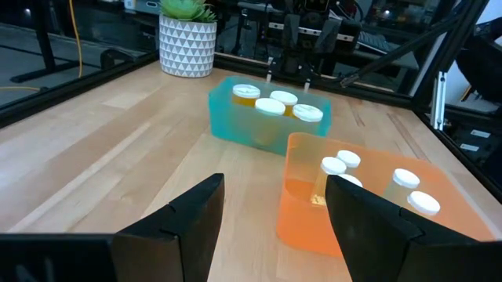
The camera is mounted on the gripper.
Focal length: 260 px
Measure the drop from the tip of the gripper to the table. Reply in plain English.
The tips are 13.9 cm up.

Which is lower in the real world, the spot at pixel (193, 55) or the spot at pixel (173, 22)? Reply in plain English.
The spot at pixel (193, 55) is lower.

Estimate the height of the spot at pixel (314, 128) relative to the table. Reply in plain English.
Its height is 6.2 cm.

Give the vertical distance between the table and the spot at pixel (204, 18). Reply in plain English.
Its height is 13.4 cm.

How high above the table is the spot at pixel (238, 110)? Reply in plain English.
Its height is 5.8 cm.

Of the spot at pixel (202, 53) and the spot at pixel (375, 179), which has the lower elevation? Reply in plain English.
The spot at pixel (375, 179) is lower.

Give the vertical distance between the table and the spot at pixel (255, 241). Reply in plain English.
Its height is 0.0 cm.

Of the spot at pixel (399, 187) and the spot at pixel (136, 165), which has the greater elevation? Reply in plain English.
It's the spot at pixel (399, 187).

